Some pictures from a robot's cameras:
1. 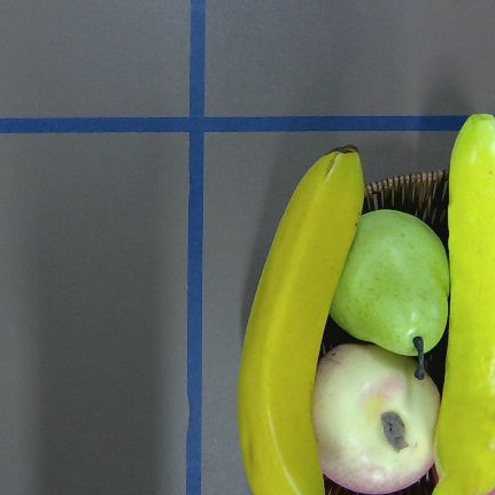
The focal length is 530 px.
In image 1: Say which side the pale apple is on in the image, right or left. Right.
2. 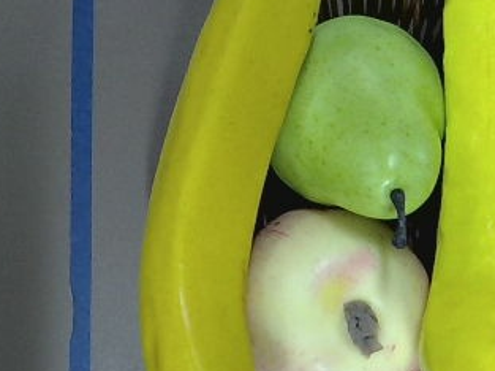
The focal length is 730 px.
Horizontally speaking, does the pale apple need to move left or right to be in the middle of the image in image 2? Left.
